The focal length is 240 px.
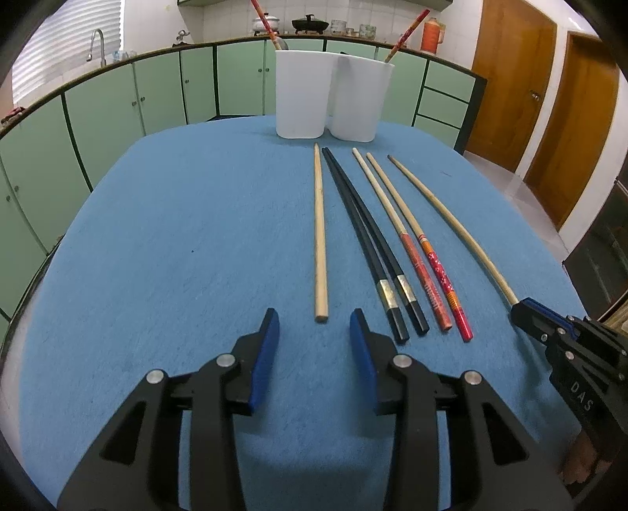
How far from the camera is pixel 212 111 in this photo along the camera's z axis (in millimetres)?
1703

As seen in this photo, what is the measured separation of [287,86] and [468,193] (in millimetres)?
258

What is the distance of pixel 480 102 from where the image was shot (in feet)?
3.88

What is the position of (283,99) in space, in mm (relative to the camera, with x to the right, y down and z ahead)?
(-40, -196, 251)

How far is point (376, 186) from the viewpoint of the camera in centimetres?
21.9

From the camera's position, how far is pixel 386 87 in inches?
9.80

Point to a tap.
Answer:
[102,53]

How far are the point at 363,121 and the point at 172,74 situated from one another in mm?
1697

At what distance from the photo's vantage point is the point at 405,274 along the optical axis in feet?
0.51

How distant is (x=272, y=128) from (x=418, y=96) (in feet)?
5.32

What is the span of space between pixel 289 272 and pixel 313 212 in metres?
0.06

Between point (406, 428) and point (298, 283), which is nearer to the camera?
point (406, 428)

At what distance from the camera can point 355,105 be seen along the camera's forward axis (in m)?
0.27

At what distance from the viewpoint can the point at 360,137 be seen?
0.30 meters

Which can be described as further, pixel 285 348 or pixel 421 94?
pixel 421 94

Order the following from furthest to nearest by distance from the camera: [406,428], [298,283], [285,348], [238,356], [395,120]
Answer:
[395,120], [298,283], [285,348], [238,356], [406,428]

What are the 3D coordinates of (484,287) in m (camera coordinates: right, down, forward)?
(0.130, 0.023, 0.152)

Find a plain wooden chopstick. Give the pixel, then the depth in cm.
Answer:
(320,235), 16.8 cm

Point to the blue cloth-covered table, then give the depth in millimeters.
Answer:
(165, 243), 157 millimeters

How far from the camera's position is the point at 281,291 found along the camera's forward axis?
0.461ft
